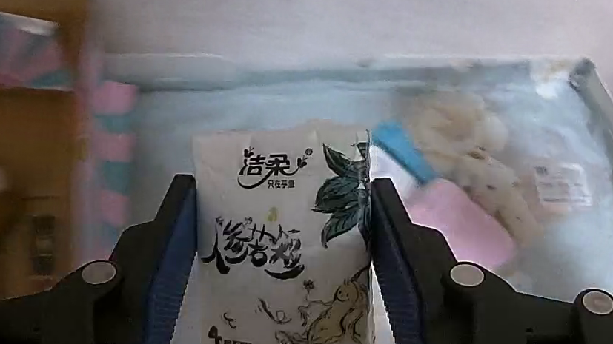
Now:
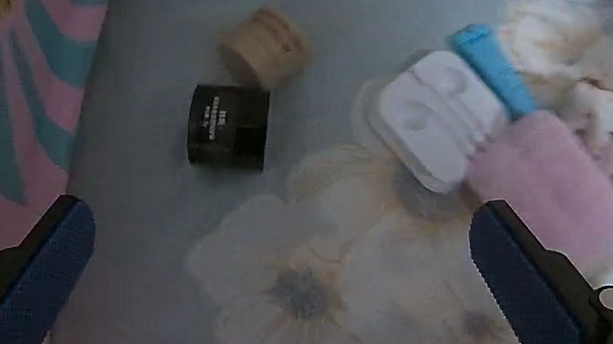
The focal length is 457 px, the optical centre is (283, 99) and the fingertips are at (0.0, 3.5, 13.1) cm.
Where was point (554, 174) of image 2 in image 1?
[451, 218]
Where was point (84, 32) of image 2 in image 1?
[122, 154]
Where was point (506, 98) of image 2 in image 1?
[415, 172]
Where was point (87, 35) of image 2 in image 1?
[124, 156]
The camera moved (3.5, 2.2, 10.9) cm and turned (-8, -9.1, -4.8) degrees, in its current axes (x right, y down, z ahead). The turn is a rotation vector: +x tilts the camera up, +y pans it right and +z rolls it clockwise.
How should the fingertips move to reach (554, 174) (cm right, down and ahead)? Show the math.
Match in image 1: (451, 218)
Lens distortion: too large to triangulate
Estimated depth: about 16.5 cm
Right of the camera: about 11.3 cm
Down from the camera: about 3.1 cm
Offset = (right, down, depth) - fingertips = (11.3, 3.1, 16.5) - (0.0, 3.5, 13.1) = (11.3, -0.4, 3.4) cm
Between the fingers? no
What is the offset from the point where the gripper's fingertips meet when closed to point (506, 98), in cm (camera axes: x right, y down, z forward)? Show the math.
Match in image 1: (415, 172)
Lens distortion: too large to triangulate
Estimated depth: about 20.9 cm
Right of the camera: about 11.1 cm
Down from the camera: about 0.0 cm
Offset = (right, down, depth) - fingertips = (11.1, 0.0, 20.9) - (0.0, 3.5, 13.1) = (11.1, -3.5, 7.8) cm
Between the fingers? no
